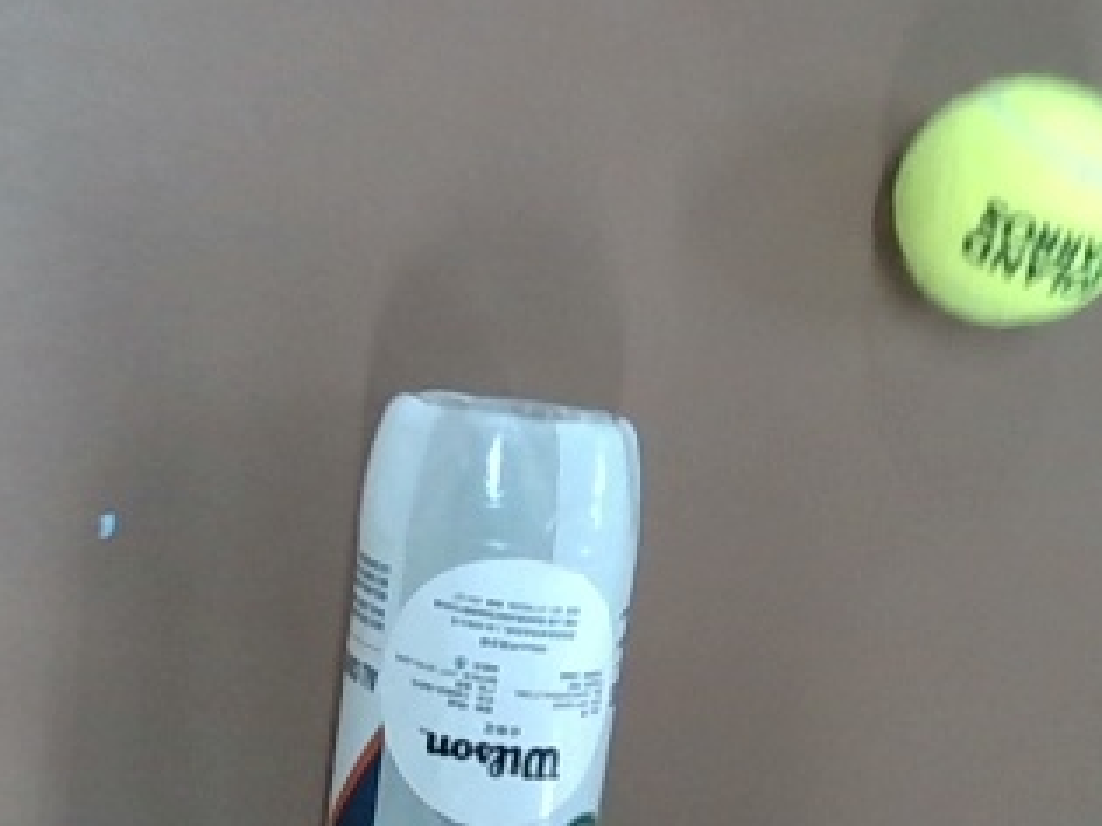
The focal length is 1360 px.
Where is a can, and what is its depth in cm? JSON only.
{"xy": [470, 810], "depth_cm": 34.3}
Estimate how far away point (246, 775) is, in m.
0.397
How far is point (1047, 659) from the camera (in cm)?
45.8
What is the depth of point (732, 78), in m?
0.396
